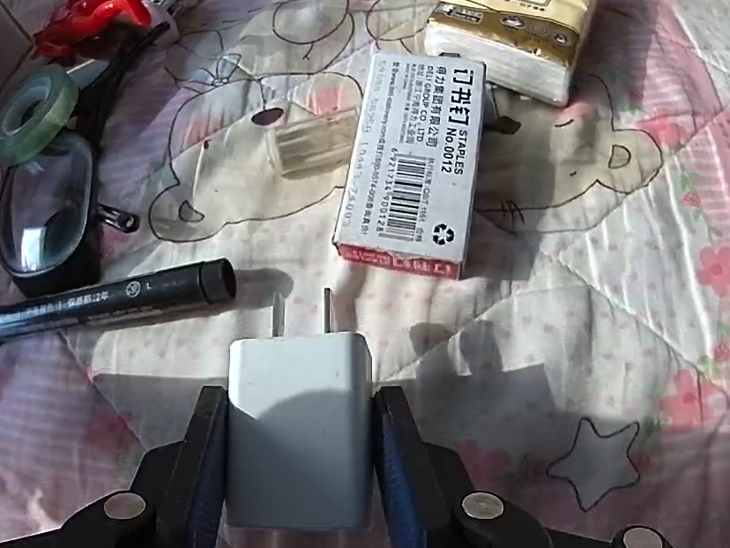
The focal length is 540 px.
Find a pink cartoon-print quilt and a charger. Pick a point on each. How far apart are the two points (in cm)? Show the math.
Pink cartoon-print quilt: pixel (726, 316), depth ≈ 12.5 cm
Charger: pixel (301, 395), depth ≈ 11.0 cm
Offset in the image plane ≈ 12.9 cm
Depth offset = 12.5 - 11.0 = 1.5 cm
Total distance = sqrt(offset in the image plane^2 + depth offset^2) = sqrt(12.9^2 + 1.5^2) = 13.0 cm
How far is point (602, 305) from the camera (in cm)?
13.9
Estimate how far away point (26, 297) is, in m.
0.193
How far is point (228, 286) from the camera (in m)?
0.169
